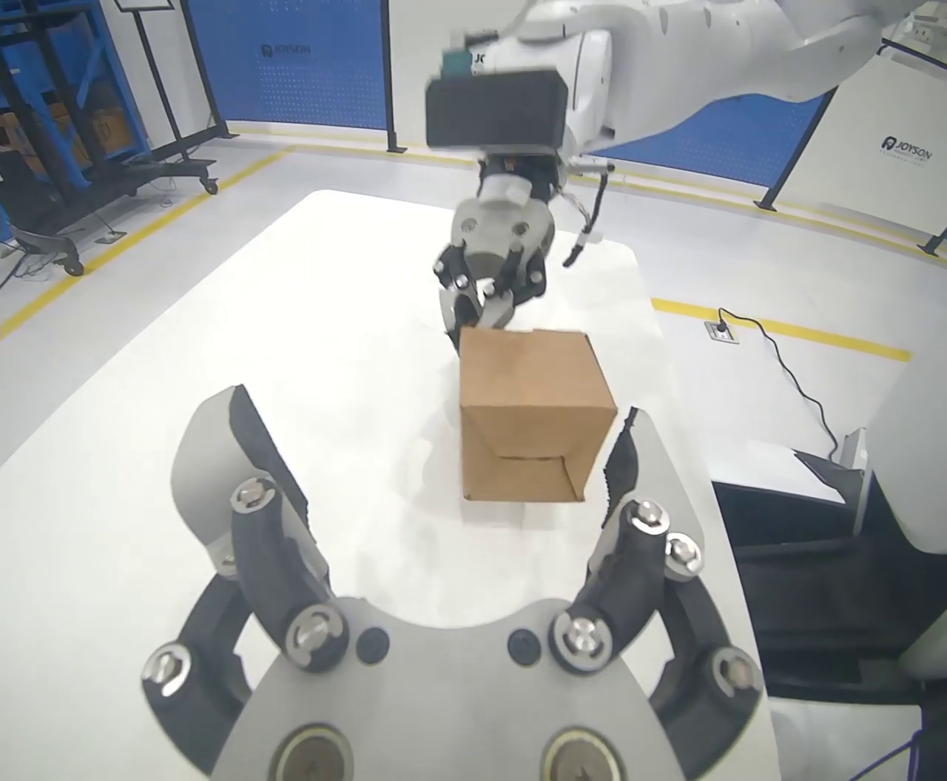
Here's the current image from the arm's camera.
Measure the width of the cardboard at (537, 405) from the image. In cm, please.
8.1
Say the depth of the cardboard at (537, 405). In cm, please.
18.3
